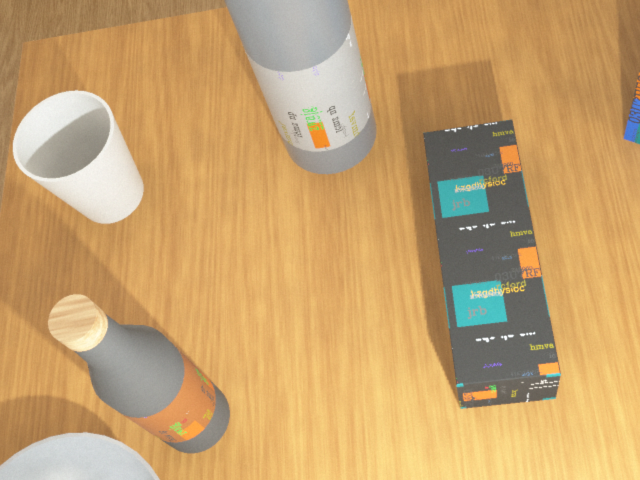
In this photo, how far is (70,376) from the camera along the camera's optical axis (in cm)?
74.7

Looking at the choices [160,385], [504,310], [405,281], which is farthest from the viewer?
[405,281]

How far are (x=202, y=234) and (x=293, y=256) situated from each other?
9.1 cm

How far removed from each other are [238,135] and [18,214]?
0.747 ft

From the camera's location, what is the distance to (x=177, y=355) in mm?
596

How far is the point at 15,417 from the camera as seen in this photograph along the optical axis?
0.739 meters

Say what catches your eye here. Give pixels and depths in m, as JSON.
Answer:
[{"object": "box", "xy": [490, 267], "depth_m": 0.647}]

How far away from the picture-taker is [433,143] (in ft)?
2.311

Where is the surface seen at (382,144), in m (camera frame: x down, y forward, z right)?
(-0.088, 0.791, 0.058)

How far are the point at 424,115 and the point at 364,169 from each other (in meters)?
0.077

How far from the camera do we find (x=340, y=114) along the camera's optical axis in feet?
2.341

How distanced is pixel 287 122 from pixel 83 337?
0.966 ft

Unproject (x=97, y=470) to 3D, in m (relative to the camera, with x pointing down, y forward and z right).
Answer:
(0.183, 0.682, -0.177)

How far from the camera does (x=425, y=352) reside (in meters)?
0.697

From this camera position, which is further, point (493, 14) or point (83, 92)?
point (493, 14)

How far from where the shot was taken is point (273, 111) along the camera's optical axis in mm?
726

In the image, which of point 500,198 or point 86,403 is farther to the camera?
point 86,403

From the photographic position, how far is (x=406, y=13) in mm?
853
